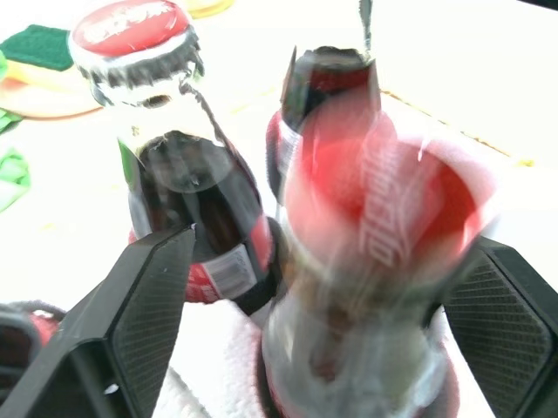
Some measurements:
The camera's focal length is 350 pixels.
the spot at (15, 219) distance from viewpoint - 0.271 m
depth reading for the spot at (487, 307) - 0.074 m
distance from camera to the spot at (203, 333) - 0.129 m
farther item, the spot at (301, 96) vs the spot at (44, 330) - the spot at (301, 96)
depth reading for the spot at (110, 83) - 0.081 m
the spot at (161, 208) z distance from camera - 0.113 m
